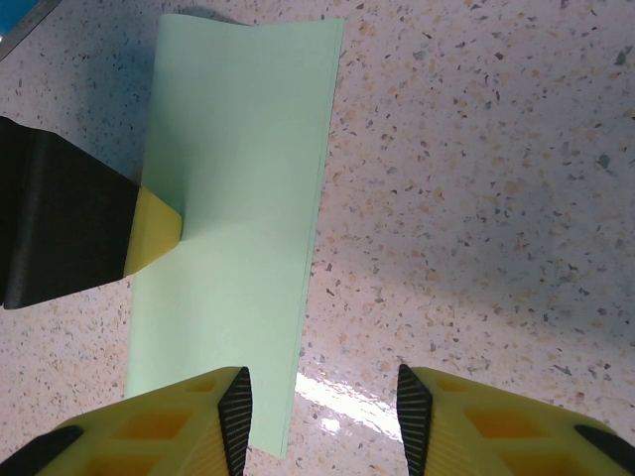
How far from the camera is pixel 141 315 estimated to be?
207mm

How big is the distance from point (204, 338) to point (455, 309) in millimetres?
118

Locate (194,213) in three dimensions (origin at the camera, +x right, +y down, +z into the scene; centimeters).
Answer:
(-6.0, -1.4, 18.9)

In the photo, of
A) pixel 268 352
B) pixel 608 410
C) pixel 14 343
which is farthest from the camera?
pixel 14 343

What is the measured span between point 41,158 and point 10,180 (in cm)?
1.2

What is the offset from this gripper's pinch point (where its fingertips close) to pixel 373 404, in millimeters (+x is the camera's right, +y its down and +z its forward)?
(20, 30, 62)

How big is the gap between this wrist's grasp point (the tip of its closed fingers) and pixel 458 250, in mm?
75

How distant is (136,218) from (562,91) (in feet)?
0.510

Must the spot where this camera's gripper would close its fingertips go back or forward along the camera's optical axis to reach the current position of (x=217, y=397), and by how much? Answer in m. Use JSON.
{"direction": "back", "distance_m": 0.021}

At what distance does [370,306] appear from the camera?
0.154m

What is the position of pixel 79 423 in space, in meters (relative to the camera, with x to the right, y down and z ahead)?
(-0.039, 0.030, 0.063)

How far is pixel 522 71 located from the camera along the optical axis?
129 mm

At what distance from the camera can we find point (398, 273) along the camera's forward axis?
0.489ft

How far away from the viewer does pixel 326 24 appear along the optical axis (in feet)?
0.518

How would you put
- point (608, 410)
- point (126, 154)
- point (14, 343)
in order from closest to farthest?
1. point (608, 410)
2. point (126, 154)
3. point (14, 343)

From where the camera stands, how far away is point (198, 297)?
0.190m

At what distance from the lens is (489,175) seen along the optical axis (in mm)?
134

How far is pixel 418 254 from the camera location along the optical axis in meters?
0.146

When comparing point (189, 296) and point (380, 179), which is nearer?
point (380, 179)

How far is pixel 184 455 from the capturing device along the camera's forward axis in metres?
0.055

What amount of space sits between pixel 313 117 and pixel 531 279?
0.338 feet

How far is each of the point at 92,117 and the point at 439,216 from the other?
198 millimetres

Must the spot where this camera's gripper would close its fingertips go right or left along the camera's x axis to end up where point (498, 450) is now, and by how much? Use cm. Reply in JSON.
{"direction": "right", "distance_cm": 2.5}

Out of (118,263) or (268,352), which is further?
(268,352)

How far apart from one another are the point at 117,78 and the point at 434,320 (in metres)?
0.203

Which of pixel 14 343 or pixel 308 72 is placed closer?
pixel 308 72

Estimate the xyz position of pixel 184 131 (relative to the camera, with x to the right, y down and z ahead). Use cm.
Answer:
(-6.6, -5.5, 19.1)
